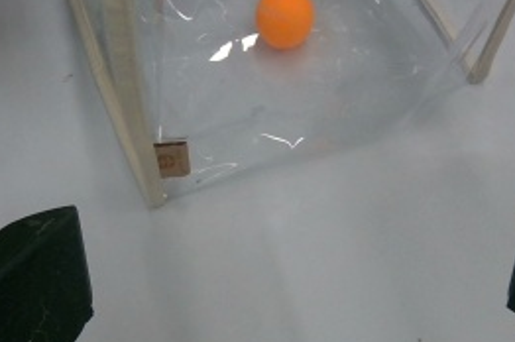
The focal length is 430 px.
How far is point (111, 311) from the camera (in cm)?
25.4
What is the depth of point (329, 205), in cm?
27.4
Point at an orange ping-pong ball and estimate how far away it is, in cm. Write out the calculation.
Position in the image: (286, 16)
Edges: (256, 20), (313, 20)
Span in the image = 313 − 256 = 57 px
Actual span ≈ 4.0 cm
Distance from the camera = focal length × actual span / span in the image = 430 × 4.0 / 57 = 30.2 cm
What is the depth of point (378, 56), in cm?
30.6
